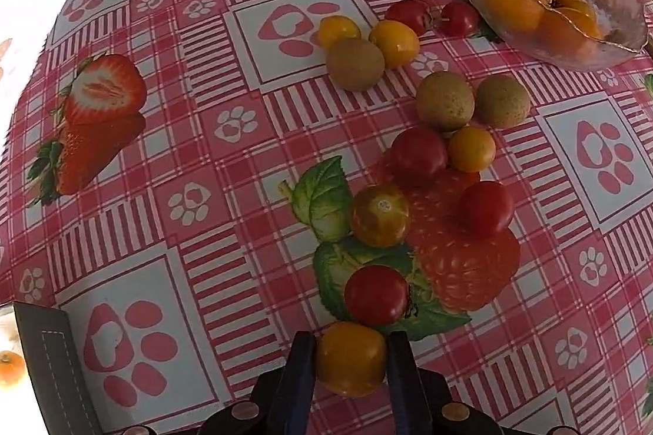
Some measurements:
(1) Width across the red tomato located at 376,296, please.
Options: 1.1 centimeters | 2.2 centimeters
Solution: 2.2 centimeters
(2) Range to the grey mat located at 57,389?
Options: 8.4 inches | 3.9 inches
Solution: 3.9 inches
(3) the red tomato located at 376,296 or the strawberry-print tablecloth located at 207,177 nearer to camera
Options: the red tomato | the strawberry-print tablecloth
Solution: the red tomato
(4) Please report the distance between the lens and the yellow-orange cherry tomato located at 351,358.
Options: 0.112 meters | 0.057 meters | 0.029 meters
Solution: 0.112 meters
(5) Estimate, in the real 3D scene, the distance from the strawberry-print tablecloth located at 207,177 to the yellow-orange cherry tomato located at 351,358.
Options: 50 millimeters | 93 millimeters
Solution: 93 millimeters
